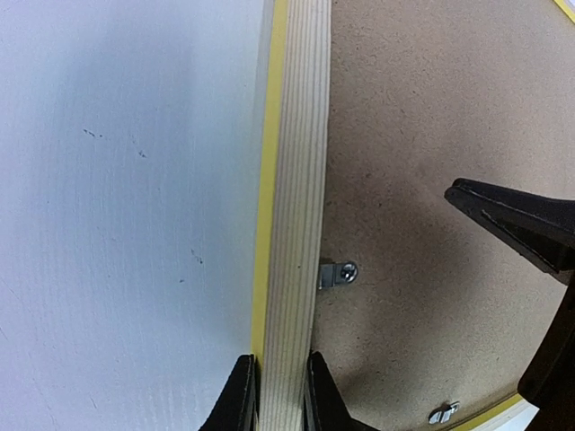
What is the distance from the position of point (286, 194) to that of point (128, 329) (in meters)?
0.070

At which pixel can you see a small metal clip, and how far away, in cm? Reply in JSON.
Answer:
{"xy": [338, 274], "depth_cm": 9.5}

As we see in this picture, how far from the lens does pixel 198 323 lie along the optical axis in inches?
3.78

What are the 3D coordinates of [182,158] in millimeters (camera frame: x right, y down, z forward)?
(-30, -16, 92)

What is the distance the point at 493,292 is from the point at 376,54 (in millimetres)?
111

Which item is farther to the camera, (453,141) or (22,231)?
(453,141)

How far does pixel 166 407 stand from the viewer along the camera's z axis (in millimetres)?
94

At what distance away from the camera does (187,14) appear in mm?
88

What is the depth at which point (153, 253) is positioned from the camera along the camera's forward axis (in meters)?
0.091

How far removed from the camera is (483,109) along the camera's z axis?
106 millimetres

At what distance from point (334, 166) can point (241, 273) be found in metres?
0.046

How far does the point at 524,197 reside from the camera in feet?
0.231

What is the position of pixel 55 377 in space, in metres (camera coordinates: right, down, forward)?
(-0.085, 0.064, 0.083)

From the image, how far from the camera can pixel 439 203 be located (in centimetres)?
10.1

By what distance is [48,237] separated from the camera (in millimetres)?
81

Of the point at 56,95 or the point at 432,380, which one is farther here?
the point at 432,380

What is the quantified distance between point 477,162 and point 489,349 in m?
0.089
